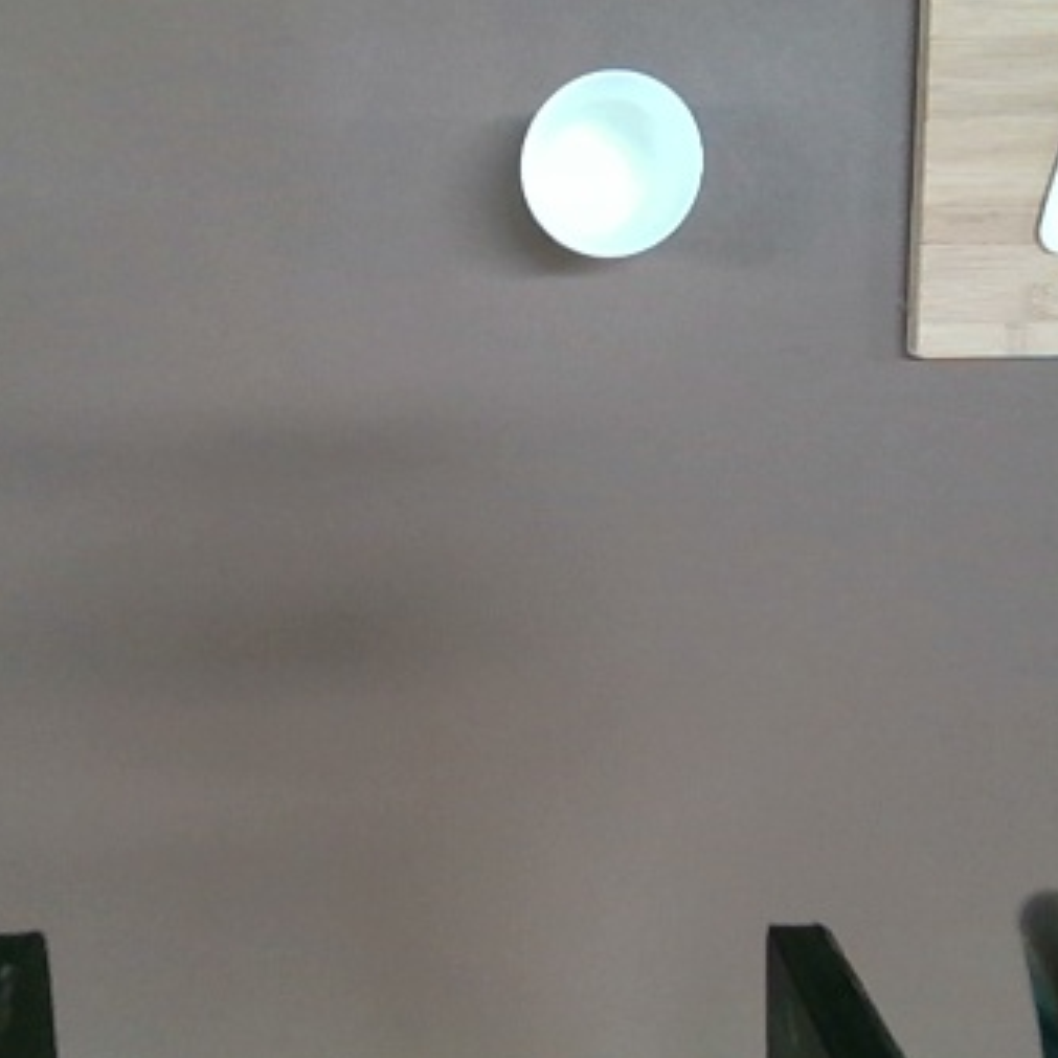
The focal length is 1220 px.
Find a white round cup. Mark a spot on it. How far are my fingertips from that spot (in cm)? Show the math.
Where the fingertips would meet: at (407, 946), depth: about 16.4 cm
White round cup: at (616, 145), depth: about 54.1 cm
Ahead = object depth - fingertip depth = 54.1 - 16.4 = 37.7 cm
Right of the fingertips: about 6.8 cm
Down from the fingertips: about -21.9 cm
Total distance = sqrt(ahead^2 + right^2 + down^2) = sqrt(37.7^2 + 6.8^2 + (-21.9)^2) = 44.1 cm
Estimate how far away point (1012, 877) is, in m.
0.65
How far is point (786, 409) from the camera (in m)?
0.60
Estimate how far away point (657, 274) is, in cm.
59.4
